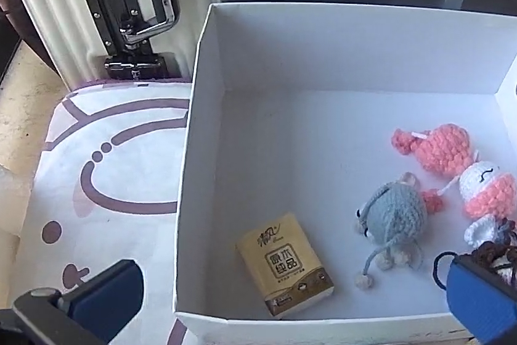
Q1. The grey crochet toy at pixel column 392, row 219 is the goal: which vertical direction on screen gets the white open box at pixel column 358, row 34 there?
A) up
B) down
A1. B)

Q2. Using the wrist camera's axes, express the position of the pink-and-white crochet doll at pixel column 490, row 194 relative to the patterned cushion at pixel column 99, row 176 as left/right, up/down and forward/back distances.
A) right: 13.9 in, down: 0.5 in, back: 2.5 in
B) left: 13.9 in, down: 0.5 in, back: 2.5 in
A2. A)

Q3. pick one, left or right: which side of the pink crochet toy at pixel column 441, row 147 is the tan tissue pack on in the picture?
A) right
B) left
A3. B)

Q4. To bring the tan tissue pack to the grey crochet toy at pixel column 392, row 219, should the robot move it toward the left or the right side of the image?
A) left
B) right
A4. B)

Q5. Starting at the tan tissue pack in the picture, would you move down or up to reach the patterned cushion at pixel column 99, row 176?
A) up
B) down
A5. A)

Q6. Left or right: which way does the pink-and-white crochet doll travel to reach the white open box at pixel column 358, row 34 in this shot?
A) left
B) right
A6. A)

